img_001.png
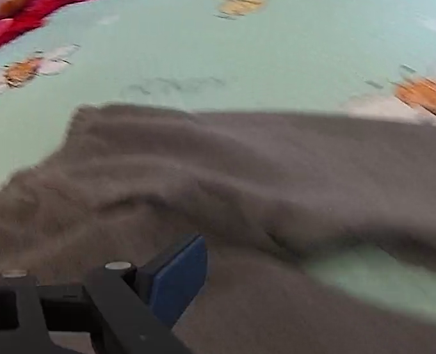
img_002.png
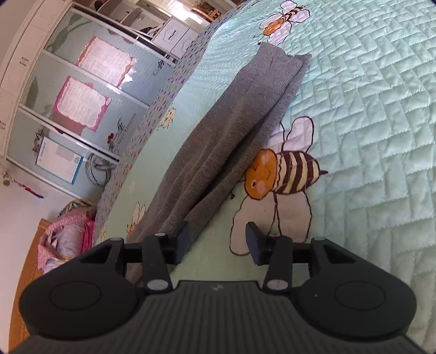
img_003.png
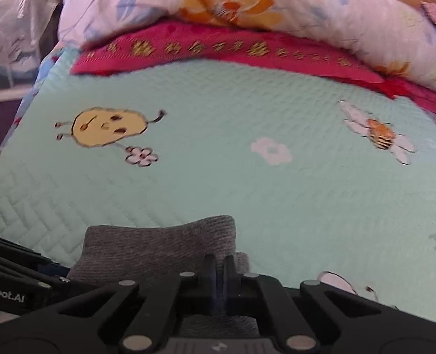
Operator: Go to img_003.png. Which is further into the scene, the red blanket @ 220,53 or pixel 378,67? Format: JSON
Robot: {"result": "pixel 378,67"}
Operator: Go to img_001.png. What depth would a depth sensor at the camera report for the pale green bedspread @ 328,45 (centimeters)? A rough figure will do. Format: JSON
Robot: {"result_cm": 54}
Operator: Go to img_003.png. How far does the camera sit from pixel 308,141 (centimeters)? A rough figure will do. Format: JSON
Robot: {"result_cm": 38}
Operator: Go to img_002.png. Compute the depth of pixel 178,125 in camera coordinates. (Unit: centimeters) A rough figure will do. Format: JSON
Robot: {"result_cm": 49}
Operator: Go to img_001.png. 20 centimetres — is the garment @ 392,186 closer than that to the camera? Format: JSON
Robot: {"result": false}
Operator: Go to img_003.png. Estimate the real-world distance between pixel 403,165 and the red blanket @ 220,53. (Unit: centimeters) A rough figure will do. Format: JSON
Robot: {"result_cm": 38}
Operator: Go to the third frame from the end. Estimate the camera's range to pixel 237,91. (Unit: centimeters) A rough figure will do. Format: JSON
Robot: {"result_cm": 48}
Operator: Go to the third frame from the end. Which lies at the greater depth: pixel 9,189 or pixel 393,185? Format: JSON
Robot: {"result": "pixel 9,189"}
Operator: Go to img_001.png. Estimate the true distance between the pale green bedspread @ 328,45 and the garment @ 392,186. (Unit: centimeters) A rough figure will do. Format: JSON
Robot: {"result_cm": 30}
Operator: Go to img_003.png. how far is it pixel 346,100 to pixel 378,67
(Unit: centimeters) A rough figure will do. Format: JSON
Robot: {"result_cm": 22}
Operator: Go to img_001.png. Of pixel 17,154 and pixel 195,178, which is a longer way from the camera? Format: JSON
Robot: {"result": "pixel 17,154"}
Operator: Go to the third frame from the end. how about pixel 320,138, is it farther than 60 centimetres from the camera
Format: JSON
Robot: {"result": false}
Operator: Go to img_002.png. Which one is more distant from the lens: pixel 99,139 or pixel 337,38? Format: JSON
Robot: {"result": "pixel 99,139"}
